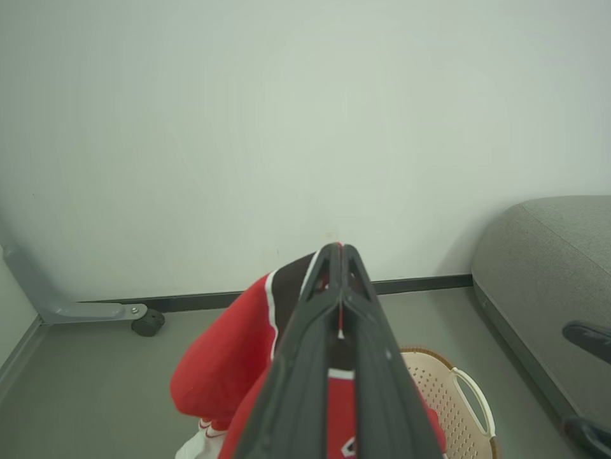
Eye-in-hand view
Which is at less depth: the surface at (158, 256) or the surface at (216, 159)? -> surface at (216, 159)
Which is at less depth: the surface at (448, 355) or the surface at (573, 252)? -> surface at (573, 252)
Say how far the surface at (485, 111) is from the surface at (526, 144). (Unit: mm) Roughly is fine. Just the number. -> 138
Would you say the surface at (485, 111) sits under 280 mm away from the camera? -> no
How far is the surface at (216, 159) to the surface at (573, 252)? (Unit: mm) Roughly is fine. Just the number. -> 663
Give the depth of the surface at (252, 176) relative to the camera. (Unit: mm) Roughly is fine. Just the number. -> 602
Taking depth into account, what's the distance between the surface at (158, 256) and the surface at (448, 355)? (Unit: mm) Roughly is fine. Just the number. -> 676
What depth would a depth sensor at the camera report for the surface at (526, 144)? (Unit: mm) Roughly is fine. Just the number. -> 613
